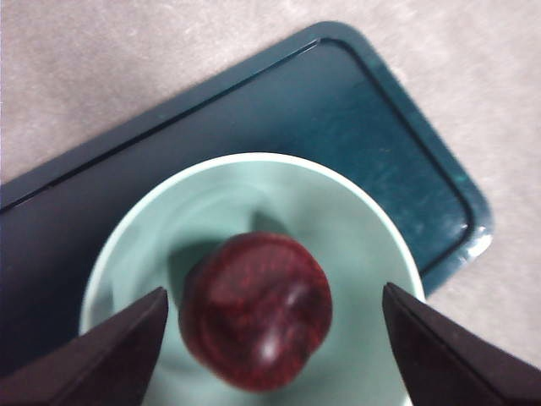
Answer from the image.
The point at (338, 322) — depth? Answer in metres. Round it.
Maybe 0.18 metres.
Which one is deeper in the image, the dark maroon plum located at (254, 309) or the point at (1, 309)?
The point at (1, 309) is the farther one.
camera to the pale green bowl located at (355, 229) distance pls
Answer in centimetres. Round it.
16 centimetres from the camera.
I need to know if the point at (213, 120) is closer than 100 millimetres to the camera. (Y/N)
N
